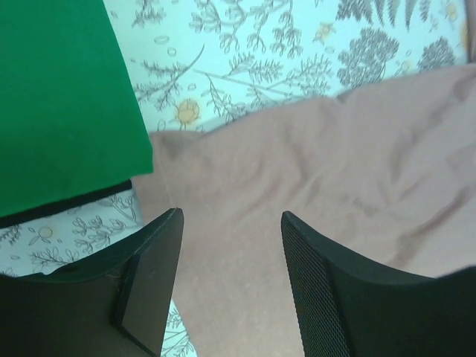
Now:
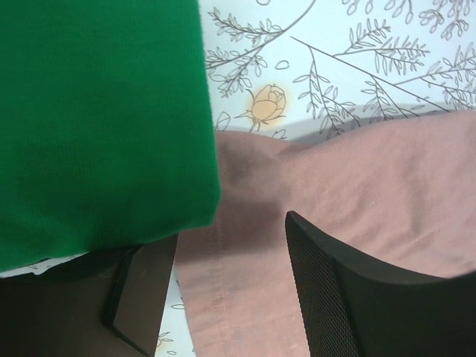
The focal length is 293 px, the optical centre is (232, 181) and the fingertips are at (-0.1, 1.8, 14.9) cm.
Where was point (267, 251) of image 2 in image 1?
[206, 206]
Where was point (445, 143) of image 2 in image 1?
[305, 118]
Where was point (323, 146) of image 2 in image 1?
[224, 129]
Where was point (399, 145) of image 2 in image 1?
[274, 123]
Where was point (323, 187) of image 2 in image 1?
[232, 156]
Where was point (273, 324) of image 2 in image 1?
[226, 268]
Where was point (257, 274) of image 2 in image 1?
[205, 226]
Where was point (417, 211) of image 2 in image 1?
[302, 164]
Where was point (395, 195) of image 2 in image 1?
[284, 155]
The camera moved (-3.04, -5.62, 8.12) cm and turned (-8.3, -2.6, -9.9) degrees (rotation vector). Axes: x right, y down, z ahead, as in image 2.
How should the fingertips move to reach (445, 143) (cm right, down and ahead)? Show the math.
Same point in image 1: (305, 118)
Lens distortion: small
Without the rotation = (305, 118) rotated by (8.3, 2.6, 9.9) degrees = (337, 87)
Shift in x = 337 − 445 = -108 px
Pixels from centre = 337 − 232 = 105 px
Depth = (focal length × move right − pixels from centre × move ahead) / shift = (293 × (-3.04) − 105 × 8.12) / (-108) = (-890.72 − 852.6) / (-108) = -1743.32 / (-108) = 16.1 cm
Right of the camera ≈ 11.9 cm
Down from the camera ≈ -2.1 cm
Offset = (right, down, depth) − fingertips = (11.9, -2.1, 16.1) − (-0.1, 1.8, 14.9) = (12.0, -3.9, 1.2) cm
Between the fingers? no
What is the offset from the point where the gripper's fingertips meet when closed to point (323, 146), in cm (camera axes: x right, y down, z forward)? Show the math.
Same point in image 1: (224, 129)
Lens distortion: small
Without the rotation = (224, 129) rotated by (8.3, 2.6, 9.9) degrees = (250, 84)
Shift in x = 250 − 323 = -73 px
Pixels from centre = 250 − 232 = 18 px
Depth = (focal length × move right − pixels from centre × move ahead) / shift = (293 × (-3.04) − 18 × 8.12) / (-73) = (-890.72 − 146.16) / (-73) = -1036.88 / (-73) = 14.2 cm
Right of the camera = (x − centre x) × depth / focal length = (323 − 232) × 14.2 / 293 = 4.4 cm
Down from the camera = (y − centre y) × depth / focal length = (146 − 181) × 14.2 / 293 = -1.7 cm
Offset = (right, down, depth) − fingertips = (4.4, -1.7, 14.2) − (-0.1, 1.8, 14.9) = (4.5, -3.5, -0.7) cm
Between the fingers? no
